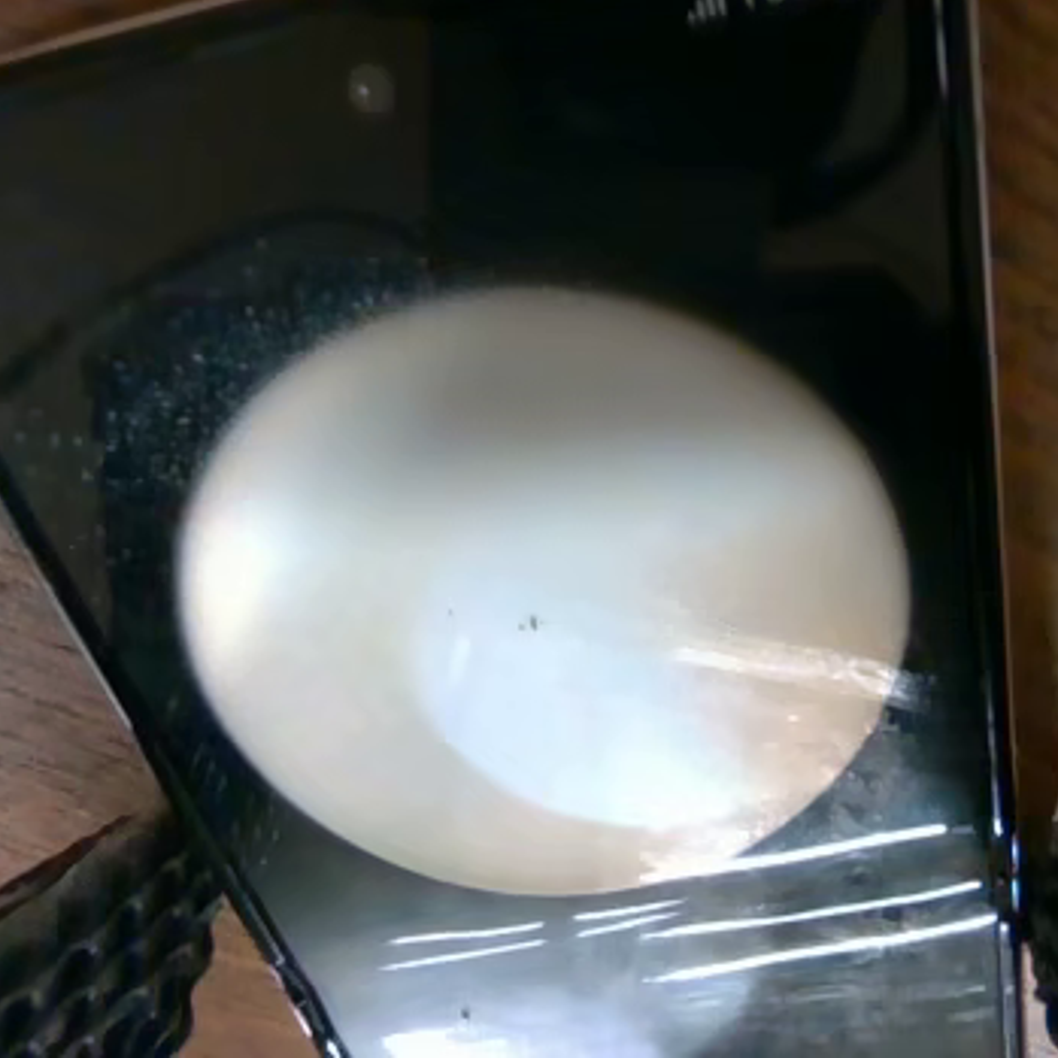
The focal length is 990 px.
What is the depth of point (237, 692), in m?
0.08
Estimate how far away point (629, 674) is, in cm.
7.9
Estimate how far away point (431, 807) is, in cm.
8.5
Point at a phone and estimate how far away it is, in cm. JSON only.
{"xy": [143, 204], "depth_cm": 6.3}
